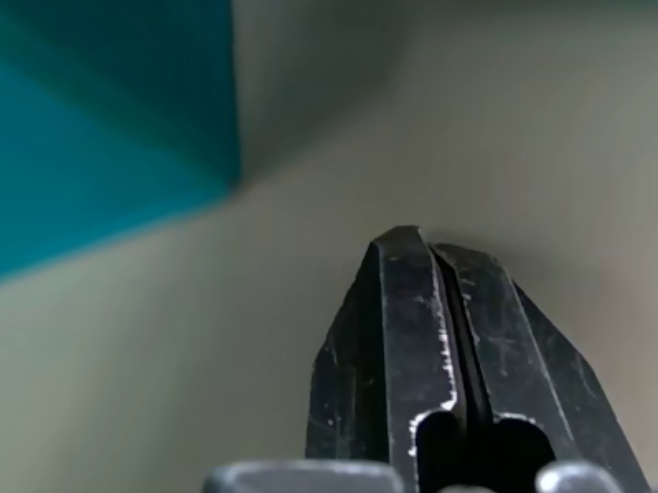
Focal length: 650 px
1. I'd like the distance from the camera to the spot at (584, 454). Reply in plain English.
The z-distance from the camera to the spot at (584, 454) is 57 mm.
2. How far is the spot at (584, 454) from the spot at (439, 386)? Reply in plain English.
The direct distance between the spot at (584, 454) and the spot at (439, 386) works out to 14 mm.
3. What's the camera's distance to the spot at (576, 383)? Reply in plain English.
The distance from the camera to the spot at (576, 383) comes out to 63 mm.
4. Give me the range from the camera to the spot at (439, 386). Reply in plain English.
Seen from the camera, the spot at (439, 386) lies at a depth of 61 mm.
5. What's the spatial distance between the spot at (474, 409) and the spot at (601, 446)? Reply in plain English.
The distance of the spot at (474, 409) from the spot at (601, 446) is about 12 mm.
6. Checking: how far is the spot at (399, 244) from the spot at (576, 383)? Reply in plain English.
The segment joining the spot at (399, 244) and the spot at (576, 383) has a length of 26 mm.
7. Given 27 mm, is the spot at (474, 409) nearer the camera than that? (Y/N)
N
